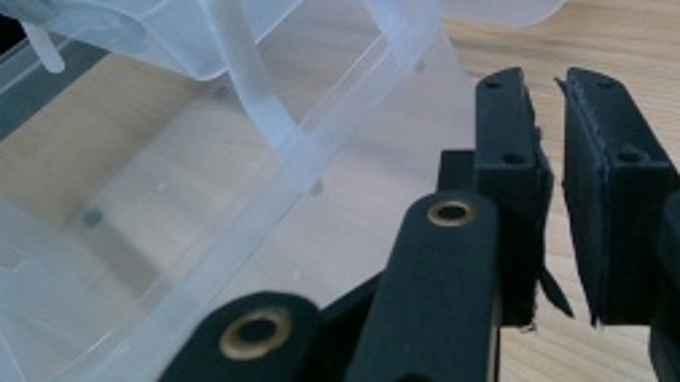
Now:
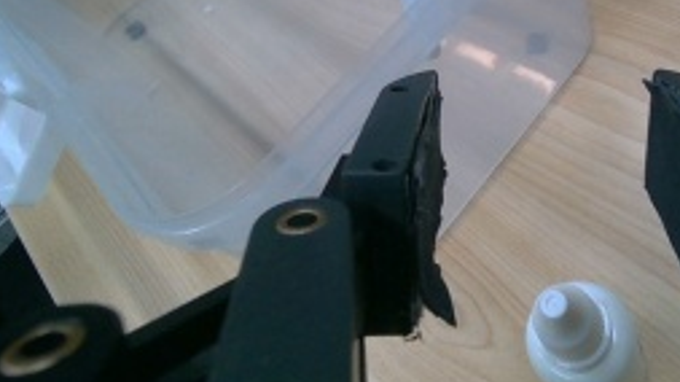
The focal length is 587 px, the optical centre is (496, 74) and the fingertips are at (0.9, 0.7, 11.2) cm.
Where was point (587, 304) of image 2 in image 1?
out of view
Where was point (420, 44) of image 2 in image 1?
[294, 183]
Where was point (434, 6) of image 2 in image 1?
[303, 147]
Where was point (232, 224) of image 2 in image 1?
out of view
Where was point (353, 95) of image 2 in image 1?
[233, 230]
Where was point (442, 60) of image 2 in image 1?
[328, 193]
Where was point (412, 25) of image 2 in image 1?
[281, 167]
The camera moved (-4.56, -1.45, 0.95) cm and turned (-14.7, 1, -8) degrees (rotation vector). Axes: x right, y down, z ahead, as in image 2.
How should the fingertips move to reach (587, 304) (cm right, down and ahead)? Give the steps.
Same point in image 1: out of view, so can't triangulate
Estimated depth ≈ 13.9 cm
Right of the camera = (x − centre x) × depth ÷ focal length = (587 − 496) × 13.9 ÷ 587 = 2.2 cm
Down from the camera = (y − centre y) × depth ÷ focal length = (304 − 74) × 13.9 ÷ 587 = 5.4 cm
From the fingertips = (right, down, depth) − fingertips = (2.2, 5.4, 13.9) − (0.9, 0.7, 11.2) = (1.3, 4.7, 2.7) cm
Between the fingers? no
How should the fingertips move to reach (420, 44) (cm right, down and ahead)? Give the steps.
Same point in image 1: (294, 183)
Lens distortion: small
Corrected for the turn = (294, 183) rotated by (14.7, -1, 8) degrees = (281, 2)
Parallax in x = 281 − 420 = -139 px
Pixels from centre = 281 − 496 = -215 px
Depth = (focal length × move right − pixels from centre × move ahead) ÷ parallax = (587 × (-4.56) − (-215) × 0.95) ÷ (-139) = (-2676.72 − (-204.25)) ÷ (-139) = -2472.47 ÷ (-139) = 17.8 cm
Right of the camera = (x − centre x) × depth ÷ focal length = (420 − 496) × 17.8 ÷ 587 = -2.3 cm
Down from the camera = (y − centre y) × depth ÷ focal length = (44 − 74) × 17.8 ÷ 587 = -0.9 cm
From the fingertips = (right, down, depth) − fingertips = (-2.3, -0.9, 17.8) − (0.9, 0.7, 11.2) = (-3.2, -1.6, 6.6) cm
Between the fingers? no
